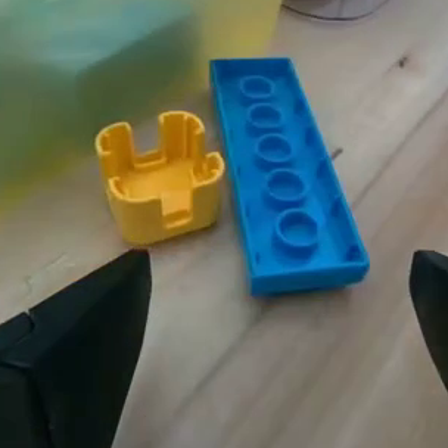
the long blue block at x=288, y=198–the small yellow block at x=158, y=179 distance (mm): 41
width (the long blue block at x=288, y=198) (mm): 33
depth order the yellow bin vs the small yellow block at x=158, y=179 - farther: small yellow block
